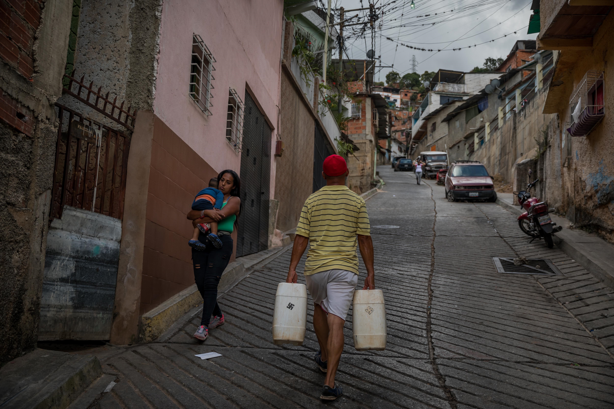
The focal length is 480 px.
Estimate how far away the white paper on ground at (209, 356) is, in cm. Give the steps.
Edges: (194, 355), (221, 355)
Real size ≈ 23.9 cm
Size in pixels = 221 - 194 = 27 px
Distance = focal length × real size / size in pixels = 480 × 23.9 / 27 = 424.9 cm
